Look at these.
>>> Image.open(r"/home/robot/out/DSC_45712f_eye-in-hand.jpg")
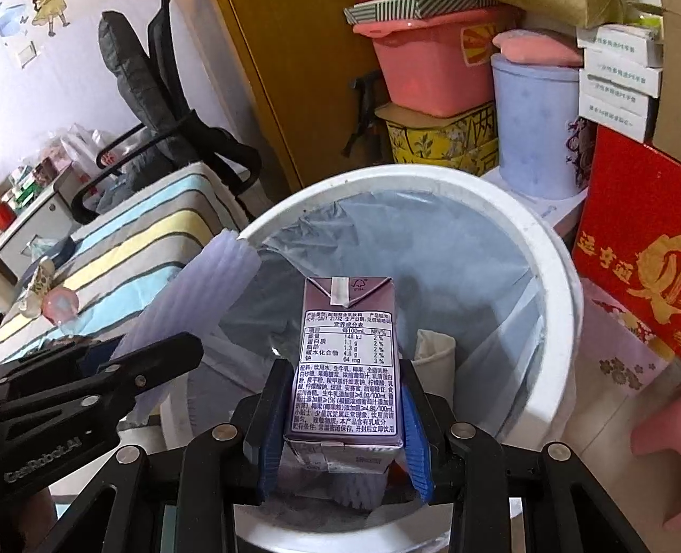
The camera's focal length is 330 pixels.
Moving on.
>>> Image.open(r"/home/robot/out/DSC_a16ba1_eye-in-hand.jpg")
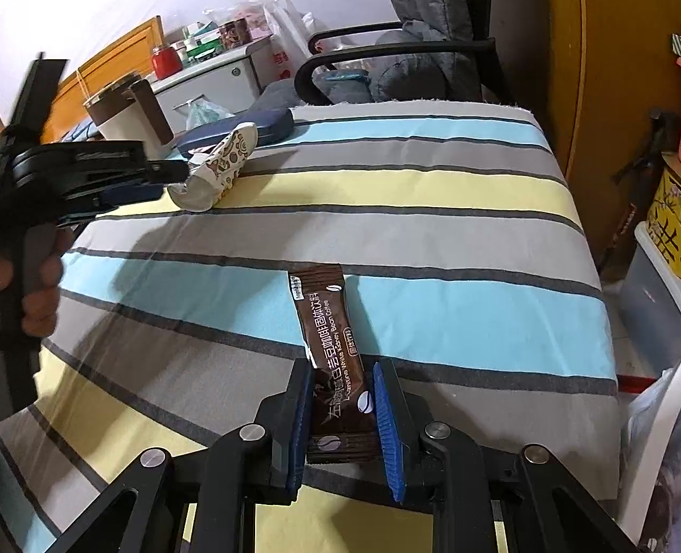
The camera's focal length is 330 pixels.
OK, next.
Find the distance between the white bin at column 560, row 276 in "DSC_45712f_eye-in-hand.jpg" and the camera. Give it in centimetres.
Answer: 11.9
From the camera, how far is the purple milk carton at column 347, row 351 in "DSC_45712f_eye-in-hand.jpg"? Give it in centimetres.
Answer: 10.6
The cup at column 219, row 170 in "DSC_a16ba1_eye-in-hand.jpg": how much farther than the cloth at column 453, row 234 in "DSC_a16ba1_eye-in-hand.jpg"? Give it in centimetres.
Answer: 6.3
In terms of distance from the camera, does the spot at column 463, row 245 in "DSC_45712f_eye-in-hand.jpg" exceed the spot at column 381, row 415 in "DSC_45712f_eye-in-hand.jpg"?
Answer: Yes.
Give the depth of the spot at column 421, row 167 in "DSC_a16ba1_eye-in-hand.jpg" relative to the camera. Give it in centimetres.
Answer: 22.5
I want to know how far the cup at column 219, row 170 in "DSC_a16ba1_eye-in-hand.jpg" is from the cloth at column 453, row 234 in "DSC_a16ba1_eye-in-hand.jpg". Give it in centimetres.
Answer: 17.9
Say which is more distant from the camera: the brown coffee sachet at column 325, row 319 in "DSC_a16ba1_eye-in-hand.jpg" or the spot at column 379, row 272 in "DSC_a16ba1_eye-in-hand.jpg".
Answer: spot at column 379, row 272 in "DSC_a16ba1_eye-in-hand.jpg"
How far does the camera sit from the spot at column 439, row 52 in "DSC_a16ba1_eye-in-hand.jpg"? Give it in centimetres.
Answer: 37.7
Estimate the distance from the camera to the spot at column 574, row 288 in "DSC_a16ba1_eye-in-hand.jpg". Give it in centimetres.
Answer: 13.1
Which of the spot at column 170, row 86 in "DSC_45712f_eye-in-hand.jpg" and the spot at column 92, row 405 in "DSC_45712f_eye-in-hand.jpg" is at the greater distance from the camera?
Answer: spot at column 170, row 86 in "DSC_45712f_eye-in-hand.jpg"
